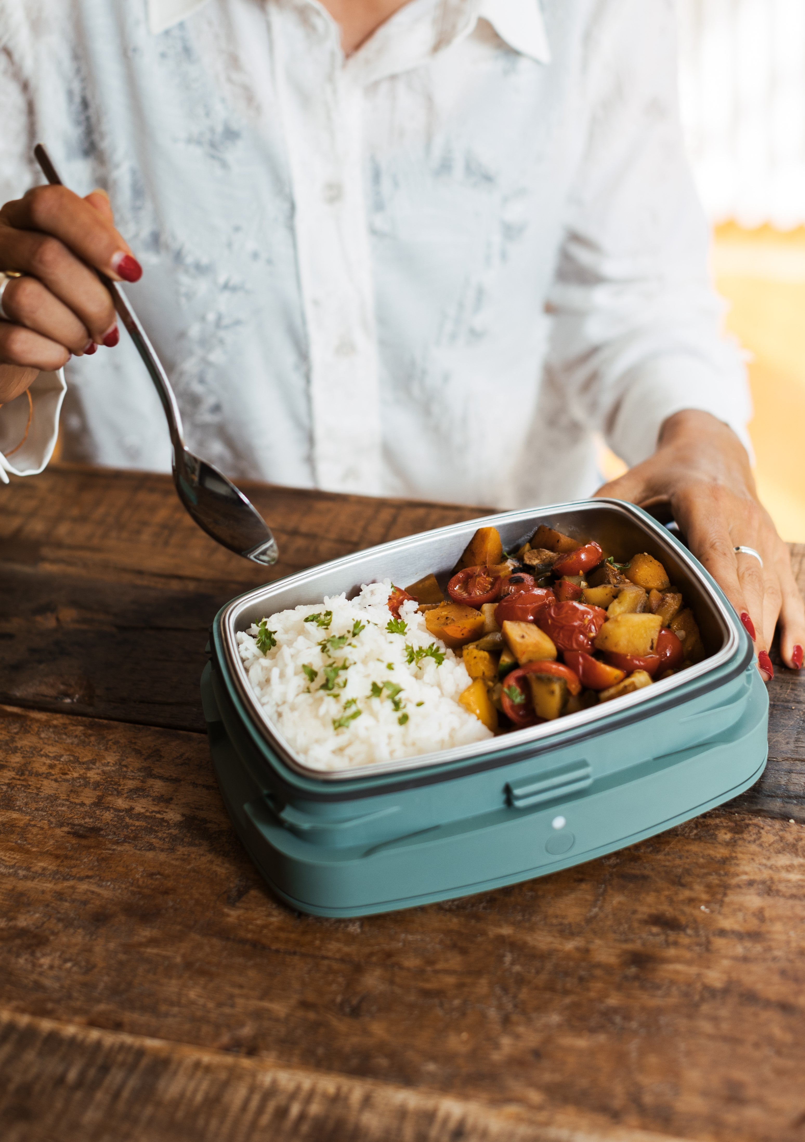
Estimate the distance between the camera and the red tomato at (526, 706).
Options: 44.4 cm | 77.2 cm

44.4 cm

Work out how far the potato chunk at (630, 634) is from the camera's viewpoint.
Options: 146.9 cm | 81.9 cm | 45.6 cm

45.6 cm

hey which is further back, the teal lunch box at (503, 773) or the spot at pixel (11, 282)
Options: the teal lunch box at (503, 773) | the spot at pixel (11, 282)

the spot at pixel (11, 282)

